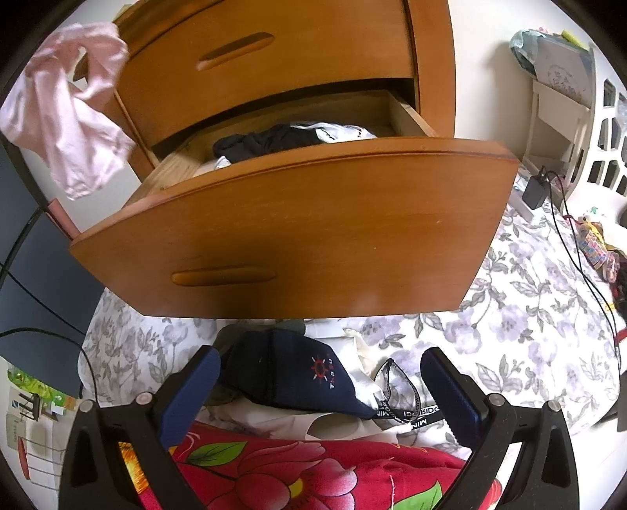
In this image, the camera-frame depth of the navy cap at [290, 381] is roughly 199 millimeters.
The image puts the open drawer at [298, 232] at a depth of 128 millimeters.
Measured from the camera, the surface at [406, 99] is 232 millimeters away.
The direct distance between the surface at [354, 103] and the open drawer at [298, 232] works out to 304 millimeters.
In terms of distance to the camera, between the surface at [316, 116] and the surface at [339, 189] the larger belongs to the surface at [316, 116].
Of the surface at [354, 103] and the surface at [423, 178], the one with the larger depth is the surface at [354, 103].
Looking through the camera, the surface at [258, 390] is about 184 millimeters away.
